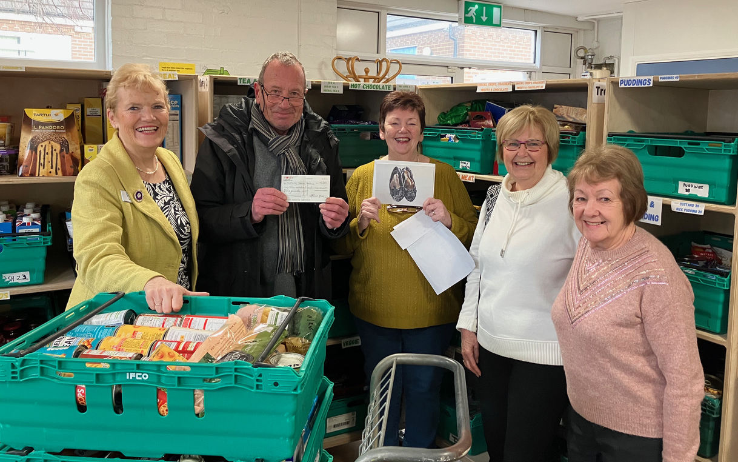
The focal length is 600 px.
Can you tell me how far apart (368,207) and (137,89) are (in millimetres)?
952

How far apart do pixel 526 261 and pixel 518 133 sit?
1.45ft

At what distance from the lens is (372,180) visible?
8.34 ft

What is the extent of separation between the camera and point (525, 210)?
6.72 ft

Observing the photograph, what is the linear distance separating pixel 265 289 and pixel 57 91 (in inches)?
59.0

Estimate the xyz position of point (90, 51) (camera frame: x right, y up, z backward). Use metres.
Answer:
(-2.69, 1.73, -5.81)

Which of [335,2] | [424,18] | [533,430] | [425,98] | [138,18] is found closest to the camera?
[533,430]

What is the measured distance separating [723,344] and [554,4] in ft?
24.5

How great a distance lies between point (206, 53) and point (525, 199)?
4.82 meters

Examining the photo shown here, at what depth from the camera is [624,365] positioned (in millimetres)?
1561

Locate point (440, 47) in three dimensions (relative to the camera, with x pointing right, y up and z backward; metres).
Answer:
(1.02, 2.64, -8.64)

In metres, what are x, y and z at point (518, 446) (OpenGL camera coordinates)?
(0.50, -0.72, -2.02)

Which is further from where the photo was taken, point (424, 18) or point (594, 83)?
point (424, 18)

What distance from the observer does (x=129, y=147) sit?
193cm

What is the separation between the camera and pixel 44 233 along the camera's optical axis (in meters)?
2.54

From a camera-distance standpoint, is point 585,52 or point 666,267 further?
point 585,52

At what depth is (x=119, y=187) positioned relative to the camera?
1810mm

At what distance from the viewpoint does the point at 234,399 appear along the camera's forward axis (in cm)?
106

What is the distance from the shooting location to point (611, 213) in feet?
5.19

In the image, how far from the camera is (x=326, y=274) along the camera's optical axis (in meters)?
2.53

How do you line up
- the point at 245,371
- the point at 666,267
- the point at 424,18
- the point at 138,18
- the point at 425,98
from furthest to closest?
the point at 424,18 → the point at 138,18 → the point at 425,98 → the point at 666,267 → the point at 245,371

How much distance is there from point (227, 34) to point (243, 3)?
15.0 inches

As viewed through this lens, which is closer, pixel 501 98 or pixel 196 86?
pixel 196 86
